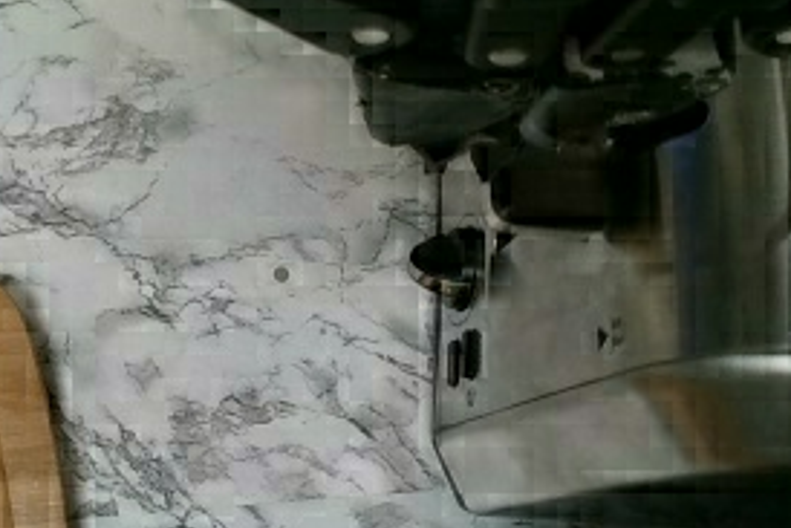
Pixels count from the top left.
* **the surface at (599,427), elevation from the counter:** 130 mm
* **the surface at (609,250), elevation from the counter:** 143 mm
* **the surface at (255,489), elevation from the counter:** 0 mm
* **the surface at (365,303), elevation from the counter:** 0 mm
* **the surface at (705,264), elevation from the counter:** 165 mm
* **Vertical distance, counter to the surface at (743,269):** 171 mm
